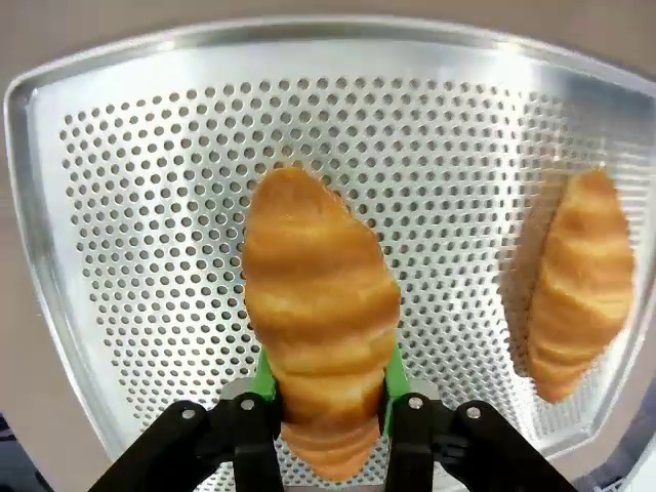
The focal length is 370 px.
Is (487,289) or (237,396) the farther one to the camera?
(487,289)

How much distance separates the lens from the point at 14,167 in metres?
0.132

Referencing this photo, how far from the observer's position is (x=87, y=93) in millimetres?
134

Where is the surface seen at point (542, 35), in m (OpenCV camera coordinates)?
(0.111, -0.113, 0.146)

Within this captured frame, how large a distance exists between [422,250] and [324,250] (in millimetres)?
82

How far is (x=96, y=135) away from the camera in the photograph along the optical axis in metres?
0.142

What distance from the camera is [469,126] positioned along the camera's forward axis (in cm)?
15.9

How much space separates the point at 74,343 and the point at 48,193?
0.087 m

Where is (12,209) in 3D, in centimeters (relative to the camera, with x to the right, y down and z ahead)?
(-16.9, -2.3, 14.6)

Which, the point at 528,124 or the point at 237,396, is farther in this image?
the point at 528,124

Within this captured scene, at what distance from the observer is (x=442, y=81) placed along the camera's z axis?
0.493ft

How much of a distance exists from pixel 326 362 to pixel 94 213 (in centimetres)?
13.1

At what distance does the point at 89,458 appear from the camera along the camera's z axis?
8.21 inches

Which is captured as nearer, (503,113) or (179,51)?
(179,51)

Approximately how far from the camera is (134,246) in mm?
161

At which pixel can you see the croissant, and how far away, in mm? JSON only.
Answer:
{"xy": [320, 309], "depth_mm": 110}

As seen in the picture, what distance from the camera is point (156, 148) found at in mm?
149

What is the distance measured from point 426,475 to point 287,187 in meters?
0.092
